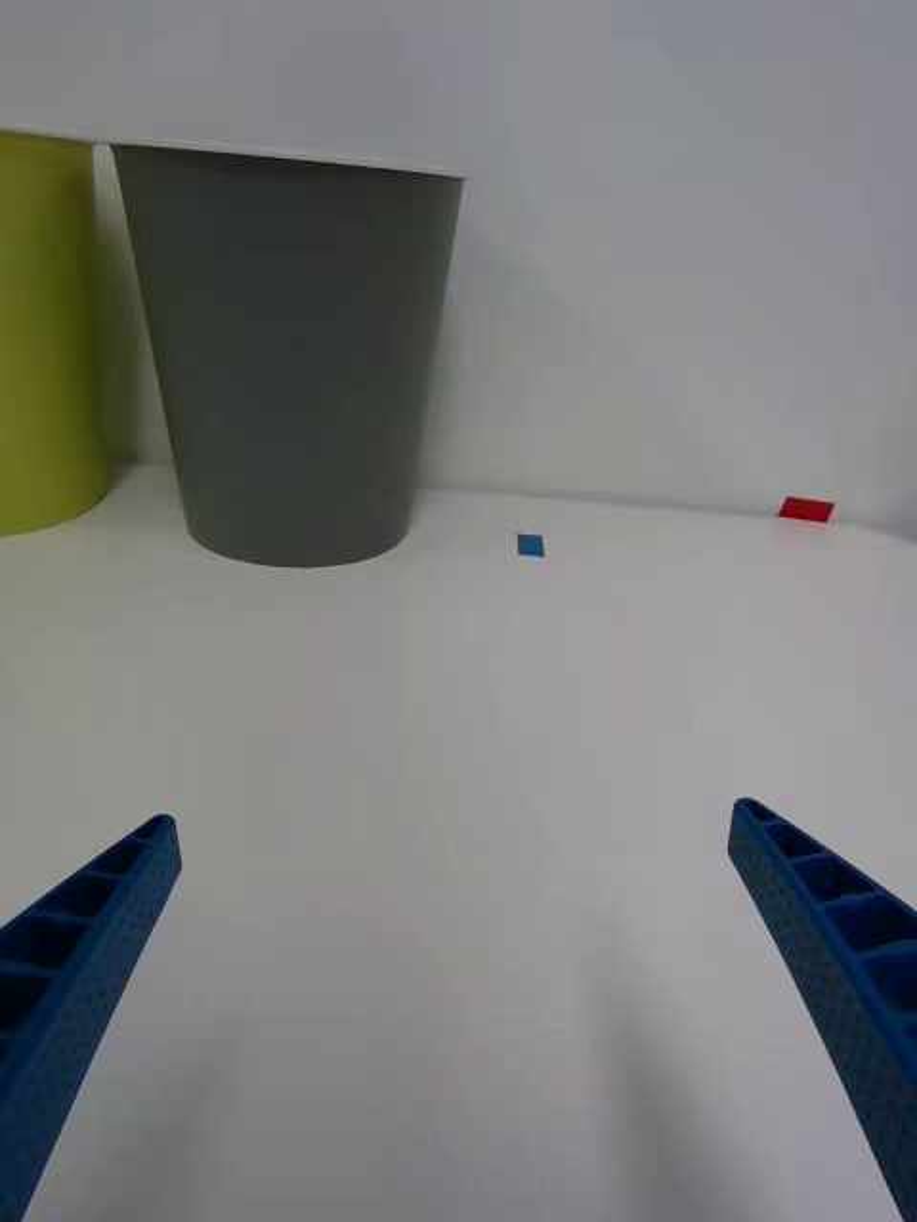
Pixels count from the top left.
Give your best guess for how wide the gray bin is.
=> 17 centimetres wide.
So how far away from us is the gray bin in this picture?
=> It's about 42 centimetres away.
